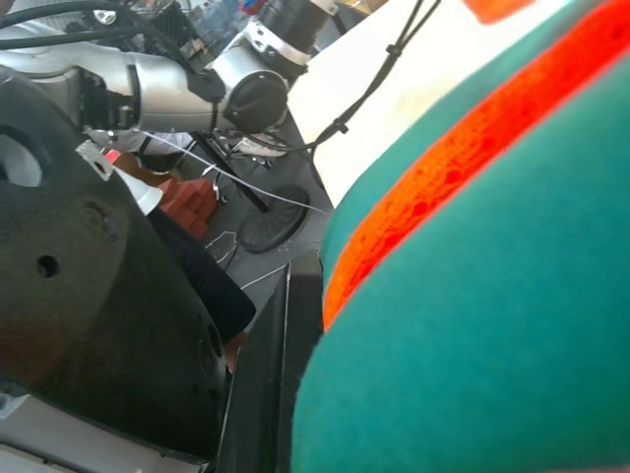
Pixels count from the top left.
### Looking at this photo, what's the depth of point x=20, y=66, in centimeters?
About 25.7 cm.

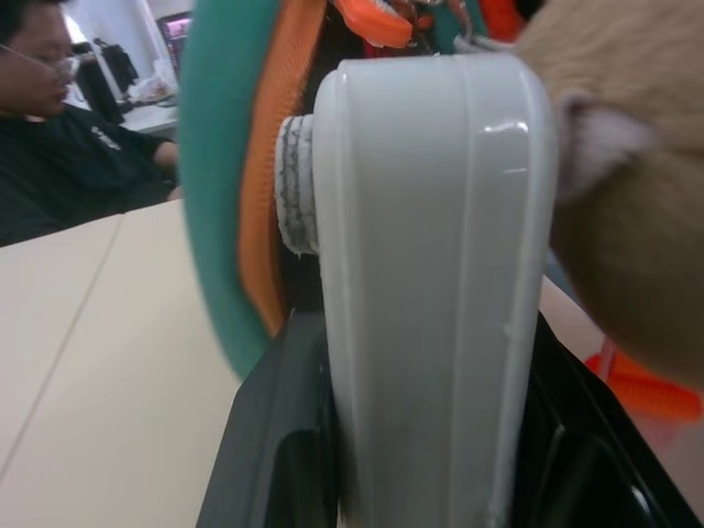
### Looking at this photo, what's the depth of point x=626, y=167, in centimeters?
About 7.1 cm.

